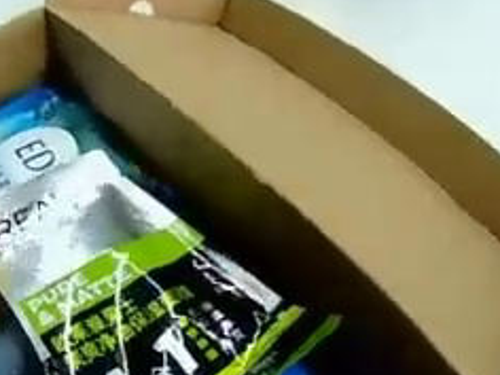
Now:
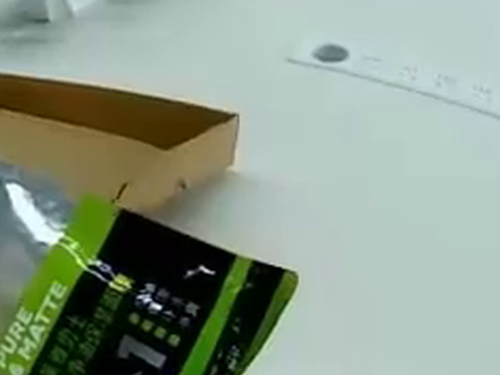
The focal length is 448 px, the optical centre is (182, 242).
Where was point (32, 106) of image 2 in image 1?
[284, 53]
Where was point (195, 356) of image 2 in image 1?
moved
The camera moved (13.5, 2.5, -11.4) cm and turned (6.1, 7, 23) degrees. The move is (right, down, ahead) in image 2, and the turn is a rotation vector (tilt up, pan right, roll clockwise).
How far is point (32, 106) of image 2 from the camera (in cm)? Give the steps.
Match in image 1: (284, 53)
Lens distortion: too large to triangulate
Depth by eye ≈ 41.8 cm
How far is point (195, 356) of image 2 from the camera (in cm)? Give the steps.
Match in image 1: it moved, so can't triangulate
Depth by eye ≈ 13.2 cm
